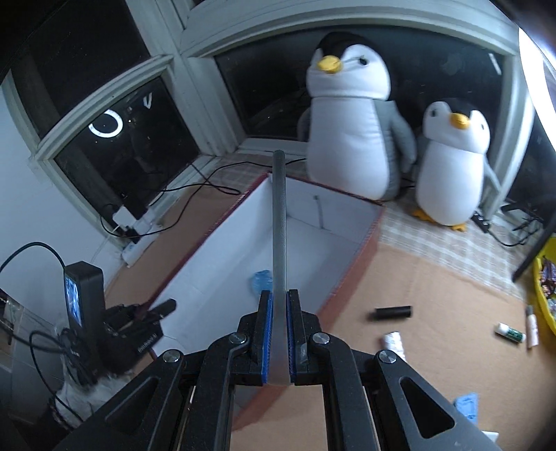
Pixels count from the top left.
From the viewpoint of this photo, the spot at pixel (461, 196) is 230mm away.
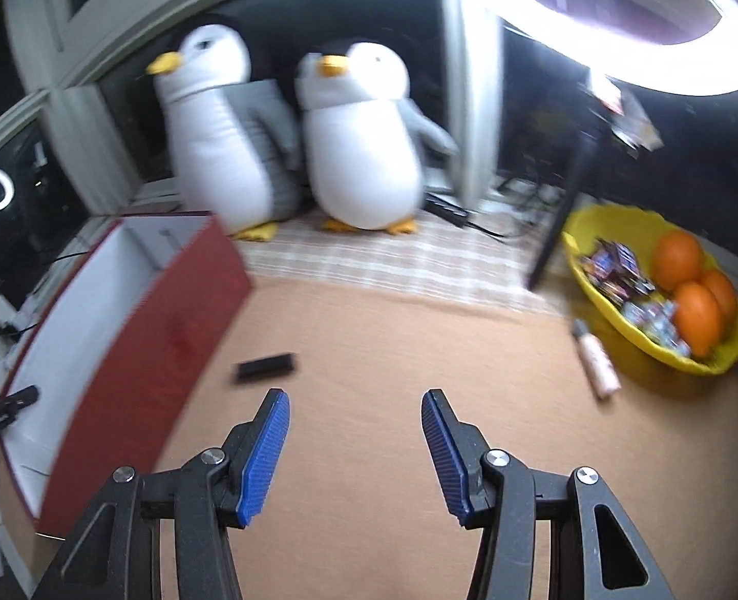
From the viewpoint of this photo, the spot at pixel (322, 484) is 197mm away.
